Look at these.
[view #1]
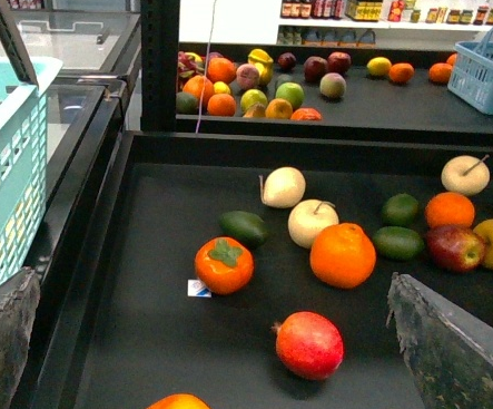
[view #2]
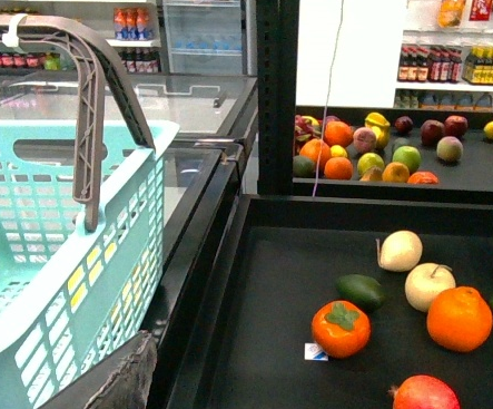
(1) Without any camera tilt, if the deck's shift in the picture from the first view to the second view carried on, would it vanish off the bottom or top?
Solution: bottom
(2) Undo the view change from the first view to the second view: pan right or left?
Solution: right
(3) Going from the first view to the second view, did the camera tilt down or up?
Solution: up
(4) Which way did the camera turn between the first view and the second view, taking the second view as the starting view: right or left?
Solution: right
